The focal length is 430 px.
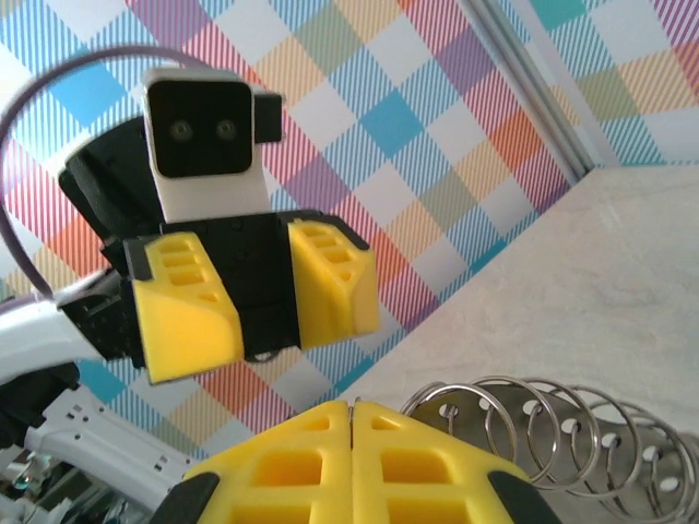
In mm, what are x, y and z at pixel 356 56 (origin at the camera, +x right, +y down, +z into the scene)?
(21, -350, 722)

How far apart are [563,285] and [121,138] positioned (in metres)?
0.560

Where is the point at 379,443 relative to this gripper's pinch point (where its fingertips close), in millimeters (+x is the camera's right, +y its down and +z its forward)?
(4, -5, -21)

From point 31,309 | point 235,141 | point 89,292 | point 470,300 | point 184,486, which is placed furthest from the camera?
point 470,300

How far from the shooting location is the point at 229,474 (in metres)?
0.063

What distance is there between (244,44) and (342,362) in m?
0.580

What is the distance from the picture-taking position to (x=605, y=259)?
57.2 cm

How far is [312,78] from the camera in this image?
71.4cm

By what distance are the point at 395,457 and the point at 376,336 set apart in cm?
76.2

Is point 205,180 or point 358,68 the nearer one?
point 205,180

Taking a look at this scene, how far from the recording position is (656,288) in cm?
47.8

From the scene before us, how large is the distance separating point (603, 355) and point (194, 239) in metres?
0.458

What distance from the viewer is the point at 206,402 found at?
779mm

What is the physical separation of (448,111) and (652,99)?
0.997 feet

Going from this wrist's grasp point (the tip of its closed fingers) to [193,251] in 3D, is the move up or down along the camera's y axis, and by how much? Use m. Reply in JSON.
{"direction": "up", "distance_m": 0.039}

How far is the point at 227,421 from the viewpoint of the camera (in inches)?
31.30

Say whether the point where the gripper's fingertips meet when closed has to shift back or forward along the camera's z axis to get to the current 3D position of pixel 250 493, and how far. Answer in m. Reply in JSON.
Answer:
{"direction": "back", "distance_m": 0.034}

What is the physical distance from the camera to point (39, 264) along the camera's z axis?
0.686m

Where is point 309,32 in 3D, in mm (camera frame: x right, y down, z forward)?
(-57, -380, 701)

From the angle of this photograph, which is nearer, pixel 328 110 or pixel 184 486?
pixel 184 486

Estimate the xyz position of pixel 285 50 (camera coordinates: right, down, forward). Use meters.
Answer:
(-0.096, -0.348, 0.699)

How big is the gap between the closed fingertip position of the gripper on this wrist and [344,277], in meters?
0.068

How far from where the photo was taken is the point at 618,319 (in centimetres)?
48.1

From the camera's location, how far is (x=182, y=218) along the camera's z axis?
0.634 ft

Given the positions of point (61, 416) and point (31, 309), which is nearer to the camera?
point (31, 309)

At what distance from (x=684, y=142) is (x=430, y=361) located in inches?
19.18

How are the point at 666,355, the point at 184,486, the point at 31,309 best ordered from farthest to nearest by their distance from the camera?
the point at 666,355, the point at 31,309, the point at 184,486
